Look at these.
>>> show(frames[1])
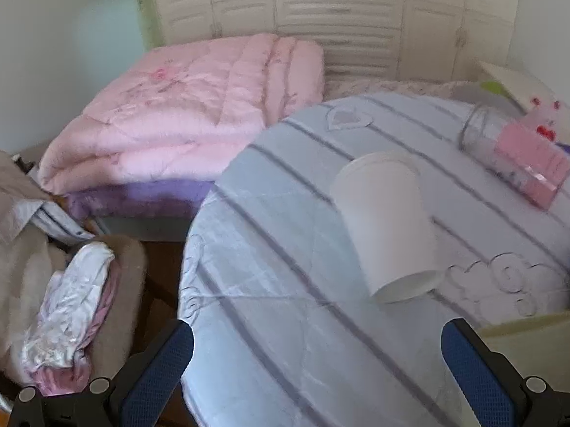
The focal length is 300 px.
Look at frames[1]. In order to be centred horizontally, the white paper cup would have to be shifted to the left.
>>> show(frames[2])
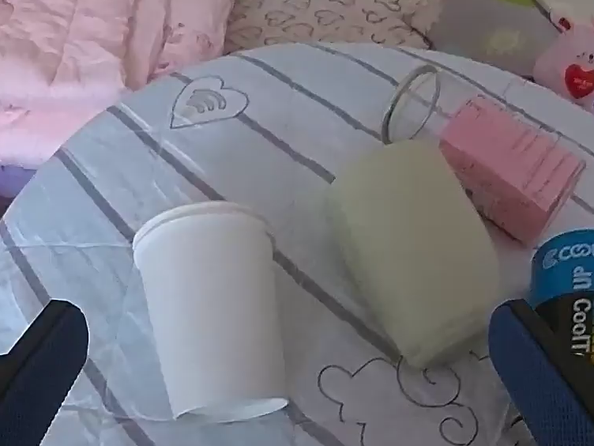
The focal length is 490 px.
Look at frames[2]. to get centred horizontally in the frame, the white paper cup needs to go right.
